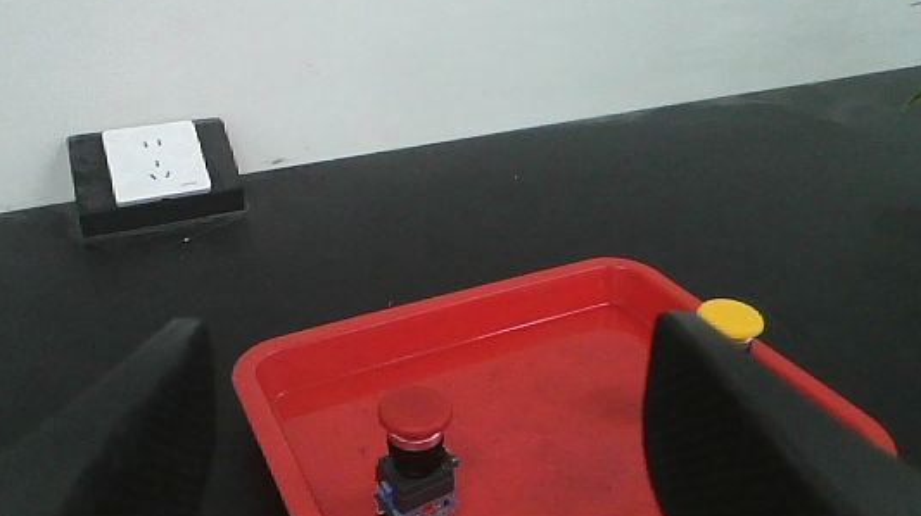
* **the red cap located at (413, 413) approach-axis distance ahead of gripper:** 25.6 cm
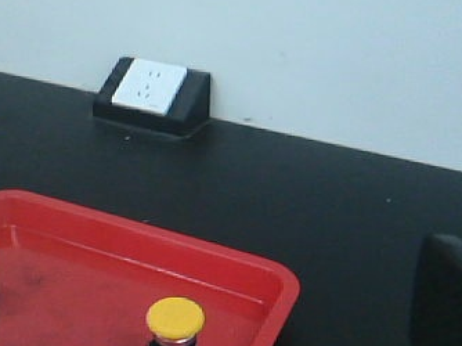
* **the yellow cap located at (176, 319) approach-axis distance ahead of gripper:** 27.3 cm
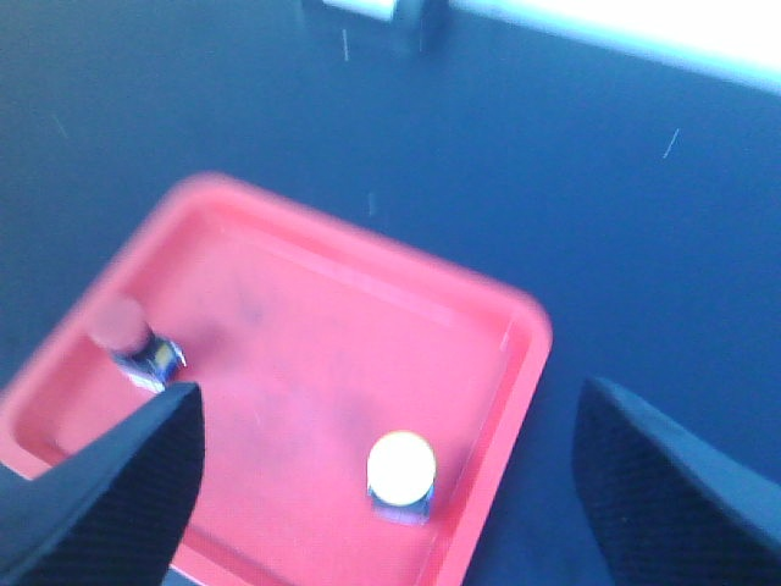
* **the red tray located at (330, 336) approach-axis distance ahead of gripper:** 32.4 cm
